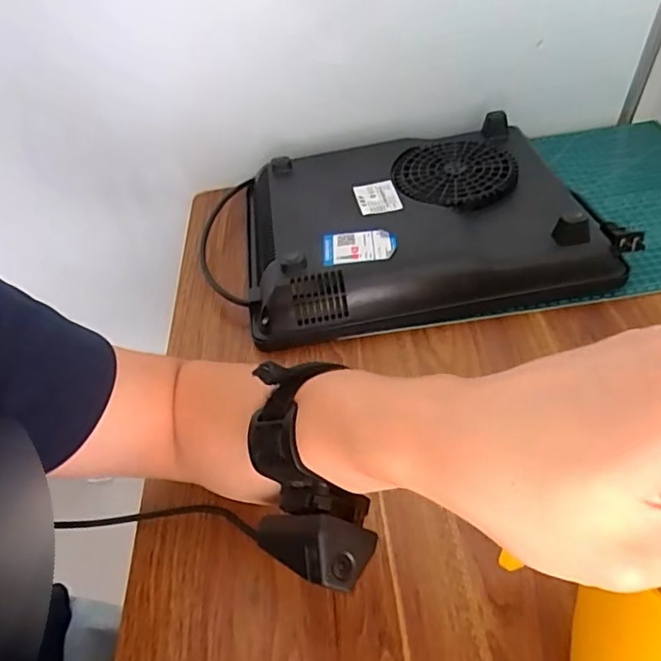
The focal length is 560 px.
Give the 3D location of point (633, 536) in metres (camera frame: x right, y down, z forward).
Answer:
(0.084, 0.057, 0.155)

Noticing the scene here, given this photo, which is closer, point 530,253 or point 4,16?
point 530,253

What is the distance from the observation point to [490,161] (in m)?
0.586

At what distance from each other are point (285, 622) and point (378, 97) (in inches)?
36.12

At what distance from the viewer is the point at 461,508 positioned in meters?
0.190

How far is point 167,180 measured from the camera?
5.002 feet

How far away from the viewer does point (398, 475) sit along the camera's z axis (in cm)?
20.8

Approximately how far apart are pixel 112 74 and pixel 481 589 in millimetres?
1594

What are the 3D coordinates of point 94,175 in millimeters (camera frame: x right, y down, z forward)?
(-683, -448, 1623)

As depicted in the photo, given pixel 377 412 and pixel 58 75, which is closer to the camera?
pixel 377 412

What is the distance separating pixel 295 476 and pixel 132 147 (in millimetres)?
1448

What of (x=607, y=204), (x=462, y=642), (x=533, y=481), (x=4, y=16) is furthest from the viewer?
(x=4, y=16)

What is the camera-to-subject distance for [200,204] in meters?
0.711

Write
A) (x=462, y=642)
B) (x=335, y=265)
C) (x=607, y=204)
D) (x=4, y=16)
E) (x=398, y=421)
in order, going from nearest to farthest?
1. (x=398, y=421)
2. (x=462, y=642)
3. (x=335, y=265)
4. (x=607, y=204)
5. (x=4, y=16)

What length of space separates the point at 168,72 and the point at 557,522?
60.37 inches

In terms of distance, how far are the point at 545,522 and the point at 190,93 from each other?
4.862 feet

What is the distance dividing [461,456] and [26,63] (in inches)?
68.28

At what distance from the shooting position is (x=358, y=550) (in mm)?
257

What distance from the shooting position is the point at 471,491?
183 millimetres

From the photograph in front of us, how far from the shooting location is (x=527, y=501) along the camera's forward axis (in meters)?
0.167

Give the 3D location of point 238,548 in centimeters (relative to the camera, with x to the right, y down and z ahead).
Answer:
(-6.3, 14.9, 38.4)

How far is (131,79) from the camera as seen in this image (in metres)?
1.476

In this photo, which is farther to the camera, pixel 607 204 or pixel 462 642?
pixel 607 204
